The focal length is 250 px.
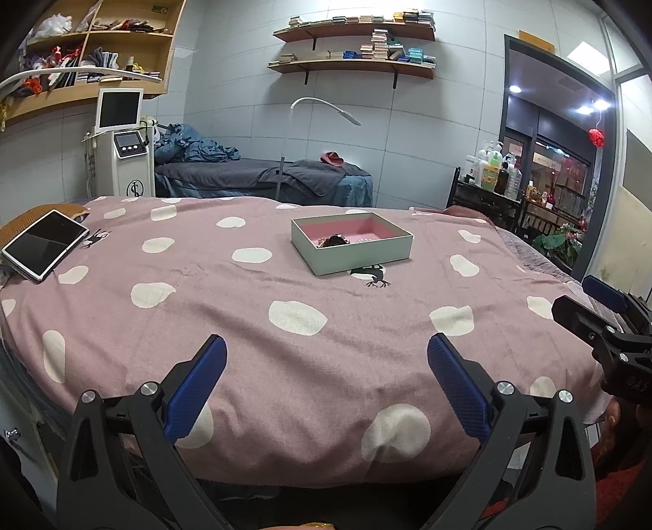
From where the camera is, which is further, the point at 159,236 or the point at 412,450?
the point at 159,236

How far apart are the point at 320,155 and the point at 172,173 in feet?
3.600

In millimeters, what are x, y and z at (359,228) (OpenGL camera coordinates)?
(78, 82, -573)

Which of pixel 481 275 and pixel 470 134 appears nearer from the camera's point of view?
pixel 481 275

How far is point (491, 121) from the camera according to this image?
3.688ft

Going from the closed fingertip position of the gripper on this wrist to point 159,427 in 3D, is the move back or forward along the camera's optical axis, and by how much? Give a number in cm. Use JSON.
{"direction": "back", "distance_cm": 8.4}

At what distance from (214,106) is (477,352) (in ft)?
9.038

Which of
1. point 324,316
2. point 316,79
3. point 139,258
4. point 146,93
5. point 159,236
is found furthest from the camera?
point 316,79

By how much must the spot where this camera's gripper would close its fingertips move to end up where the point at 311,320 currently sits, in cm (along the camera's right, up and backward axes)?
(-1.6, -3.0, -14.9)

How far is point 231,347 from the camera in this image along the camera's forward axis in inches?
9.30

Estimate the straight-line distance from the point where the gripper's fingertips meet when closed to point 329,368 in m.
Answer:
0.113

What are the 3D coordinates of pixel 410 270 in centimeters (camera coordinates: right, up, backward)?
(15.3, -1.3, -43.1)

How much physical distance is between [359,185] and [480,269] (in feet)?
3.089

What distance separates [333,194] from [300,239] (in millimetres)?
745

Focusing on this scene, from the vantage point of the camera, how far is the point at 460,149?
129.9 cm

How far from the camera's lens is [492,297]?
338 millimetres

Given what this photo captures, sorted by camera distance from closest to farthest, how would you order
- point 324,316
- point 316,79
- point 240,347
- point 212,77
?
point 240,347 < point 324,316 < point 316,79 < point 212,77

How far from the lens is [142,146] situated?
1.081 m

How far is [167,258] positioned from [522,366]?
1.817 feet

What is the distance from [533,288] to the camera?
0.357 metres

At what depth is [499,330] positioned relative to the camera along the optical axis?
269 mm

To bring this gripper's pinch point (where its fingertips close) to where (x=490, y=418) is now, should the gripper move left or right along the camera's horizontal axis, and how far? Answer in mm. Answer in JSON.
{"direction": "right", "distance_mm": 51}

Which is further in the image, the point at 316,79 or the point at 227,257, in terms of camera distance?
the point at 316,79

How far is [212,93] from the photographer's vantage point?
195.0 centimetres

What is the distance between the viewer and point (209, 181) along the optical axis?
1336mm

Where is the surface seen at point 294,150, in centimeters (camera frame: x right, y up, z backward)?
(-24.1, 88.8, -181.8)

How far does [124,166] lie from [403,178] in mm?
1742
